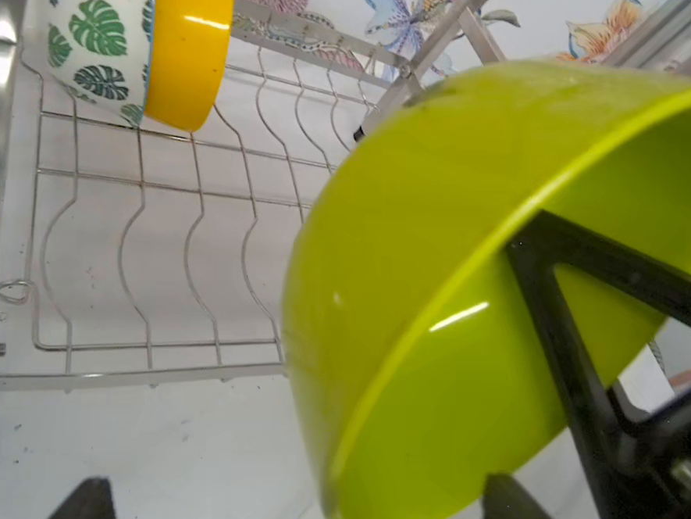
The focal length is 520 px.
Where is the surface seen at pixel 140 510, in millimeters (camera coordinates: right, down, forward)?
(-98, 110, 250)

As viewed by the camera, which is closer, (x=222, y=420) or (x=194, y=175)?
(x=222, y=420)

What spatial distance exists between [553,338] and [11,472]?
0.745ft

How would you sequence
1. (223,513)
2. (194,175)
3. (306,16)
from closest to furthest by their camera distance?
1. (223,513)
2. (194,175)
3. (306,16)

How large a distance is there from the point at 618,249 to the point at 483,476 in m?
0.069

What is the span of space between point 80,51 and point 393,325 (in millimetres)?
217

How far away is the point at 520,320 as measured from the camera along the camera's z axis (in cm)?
17.2

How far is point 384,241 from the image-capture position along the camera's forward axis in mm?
86

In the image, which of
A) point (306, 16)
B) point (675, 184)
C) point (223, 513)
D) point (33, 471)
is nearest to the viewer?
point (675, 184)

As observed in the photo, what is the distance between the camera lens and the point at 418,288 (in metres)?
0.078

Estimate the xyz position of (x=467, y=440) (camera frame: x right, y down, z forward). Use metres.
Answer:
(0.034, 0.048, 0.162)

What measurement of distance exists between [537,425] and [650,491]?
0.105ft

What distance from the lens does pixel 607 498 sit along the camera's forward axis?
5.65 inches

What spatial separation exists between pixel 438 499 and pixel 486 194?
3.81 inches

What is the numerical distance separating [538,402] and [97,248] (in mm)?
247

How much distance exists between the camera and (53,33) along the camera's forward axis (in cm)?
22.0

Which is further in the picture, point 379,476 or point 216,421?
point 216,421

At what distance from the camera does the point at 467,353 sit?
171mm

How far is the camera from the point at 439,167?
0.087 metres

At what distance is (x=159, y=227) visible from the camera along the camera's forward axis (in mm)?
331

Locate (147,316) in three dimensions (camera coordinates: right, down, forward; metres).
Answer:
(-0.115, 0.030, 0.297)

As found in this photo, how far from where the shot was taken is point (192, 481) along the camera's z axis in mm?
270

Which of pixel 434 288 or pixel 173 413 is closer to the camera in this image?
pixel 434 288
